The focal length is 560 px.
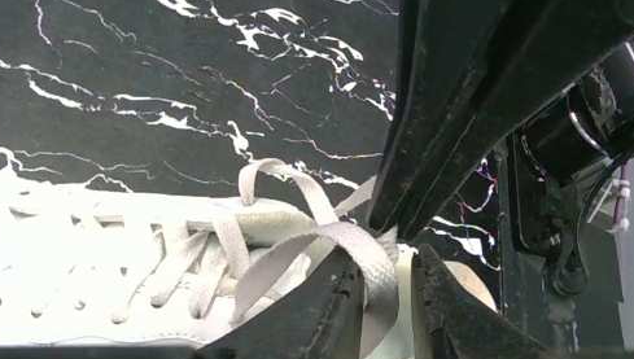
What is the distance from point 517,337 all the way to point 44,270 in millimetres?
166

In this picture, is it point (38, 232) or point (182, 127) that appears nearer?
point (38, 232)

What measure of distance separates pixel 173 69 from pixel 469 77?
28.3 cm

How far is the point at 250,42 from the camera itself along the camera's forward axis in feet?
1.27

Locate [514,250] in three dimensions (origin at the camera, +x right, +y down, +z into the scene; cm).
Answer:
(14.8, 5.4, 40.5)

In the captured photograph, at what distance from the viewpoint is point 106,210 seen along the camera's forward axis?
0.20 meters

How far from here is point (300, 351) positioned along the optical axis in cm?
8.1

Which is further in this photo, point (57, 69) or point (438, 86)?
point (57, 69)

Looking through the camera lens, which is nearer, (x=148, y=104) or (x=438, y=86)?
(x=438, y=86)

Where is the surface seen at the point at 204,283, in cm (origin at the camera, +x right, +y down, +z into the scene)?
(-3.7, 3.5, 19.4)

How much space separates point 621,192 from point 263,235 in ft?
1.36

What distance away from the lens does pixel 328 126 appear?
38.2cm

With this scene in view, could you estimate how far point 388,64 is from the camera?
43.7 cm

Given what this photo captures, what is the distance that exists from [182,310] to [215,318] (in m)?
0.01

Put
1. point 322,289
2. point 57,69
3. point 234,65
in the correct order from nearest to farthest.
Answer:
point 322,289, point 57,69, point 234,65

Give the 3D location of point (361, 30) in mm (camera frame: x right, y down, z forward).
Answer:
(36, -117, 442)

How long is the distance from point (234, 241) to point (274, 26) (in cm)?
24.3

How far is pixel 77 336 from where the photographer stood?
0.644 feet

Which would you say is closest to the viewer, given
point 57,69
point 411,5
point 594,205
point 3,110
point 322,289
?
point 322,289

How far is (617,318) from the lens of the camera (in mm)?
416

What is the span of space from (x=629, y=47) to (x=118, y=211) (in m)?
0.32

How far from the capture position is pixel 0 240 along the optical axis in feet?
0.66

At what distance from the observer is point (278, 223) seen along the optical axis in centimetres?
20.6
